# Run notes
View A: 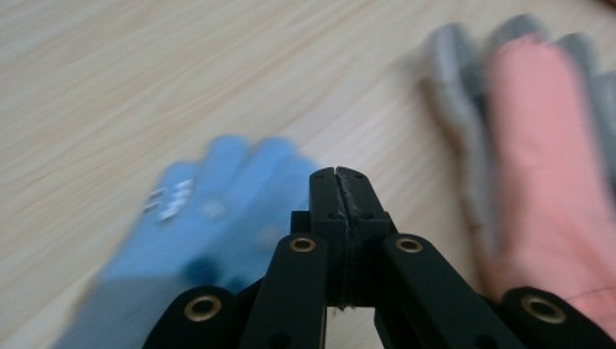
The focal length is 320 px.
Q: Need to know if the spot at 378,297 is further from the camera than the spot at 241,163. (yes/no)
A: no
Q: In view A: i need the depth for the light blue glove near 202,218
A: 5.8 inches
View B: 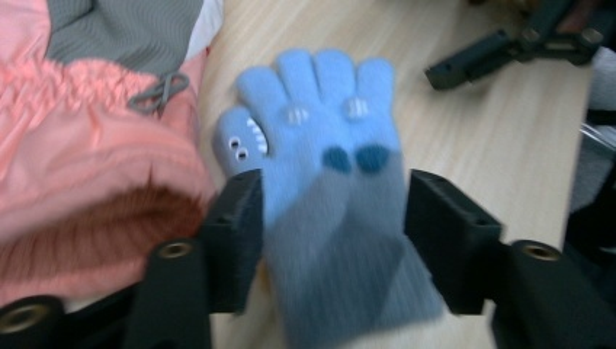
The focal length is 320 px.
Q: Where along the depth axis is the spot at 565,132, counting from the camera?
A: 7.7 inches
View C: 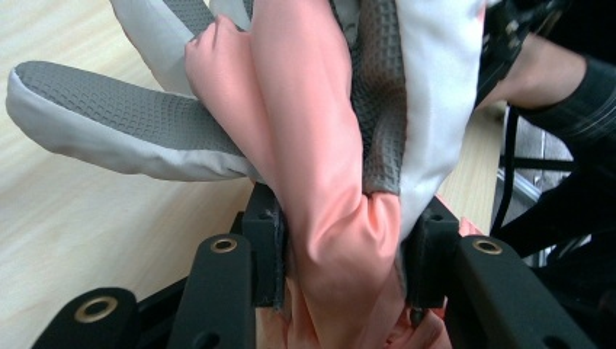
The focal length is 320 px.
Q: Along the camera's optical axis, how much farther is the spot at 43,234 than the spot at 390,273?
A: 2.9 inches
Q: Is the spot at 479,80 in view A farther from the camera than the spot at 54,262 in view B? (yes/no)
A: yes
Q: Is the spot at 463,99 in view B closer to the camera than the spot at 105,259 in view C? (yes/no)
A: no
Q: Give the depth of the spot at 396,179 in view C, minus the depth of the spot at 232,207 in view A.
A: -3.0 inches
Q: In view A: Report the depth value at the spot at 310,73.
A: 7.4 inches
